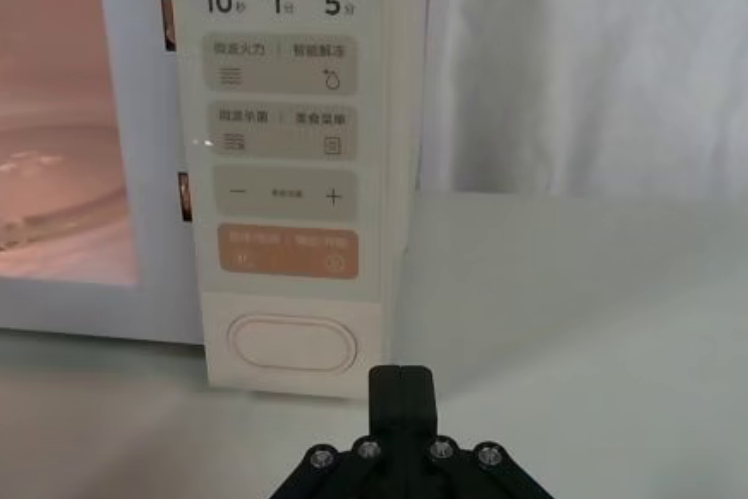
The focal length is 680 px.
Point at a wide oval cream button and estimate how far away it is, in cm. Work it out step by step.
Pixel: (270, 342)
Edges: (228, 338), (356, 347)
Size in the image = sqrt((356 - 228)^2 + (347 - 338)^2) = 128 px
Actual size: about 5.7 cm
Depth = focal length * actual size / size in the image = 680 * 5.7 / 128 = 30.3 cm
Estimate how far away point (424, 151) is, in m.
0.63
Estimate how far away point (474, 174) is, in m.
0.63
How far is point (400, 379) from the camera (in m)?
0.16
